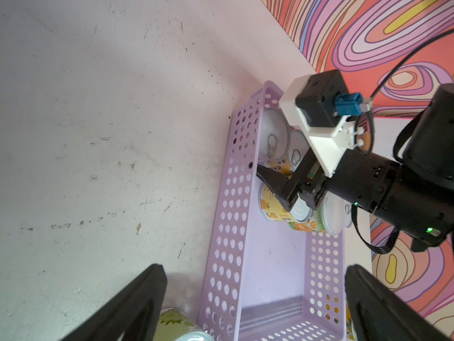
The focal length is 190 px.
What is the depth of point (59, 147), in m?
0.170
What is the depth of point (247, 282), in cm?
29.1
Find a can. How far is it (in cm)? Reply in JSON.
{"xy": [273, 211], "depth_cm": 31.2}
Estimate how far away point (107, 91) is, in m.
0.200
